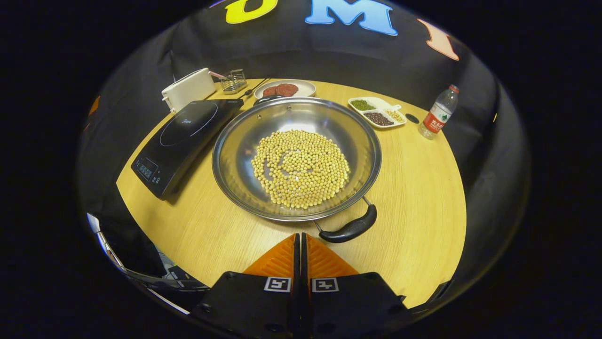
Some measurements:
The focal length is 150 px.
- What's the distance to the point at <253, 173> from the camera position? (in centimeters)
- It's roughly 25.5 cm from the lens.
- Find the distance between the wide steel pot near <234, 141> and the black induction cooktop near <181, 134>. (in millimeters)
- Around 189 mm, point to point.
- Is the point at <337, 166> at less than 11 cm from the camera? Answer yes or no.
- no
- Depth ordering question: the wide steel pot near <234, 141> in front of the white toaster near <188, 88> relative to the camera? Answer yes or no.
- yes
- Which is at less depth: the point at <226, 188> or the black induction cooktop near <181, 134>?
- Closer: the point at <226, 188>
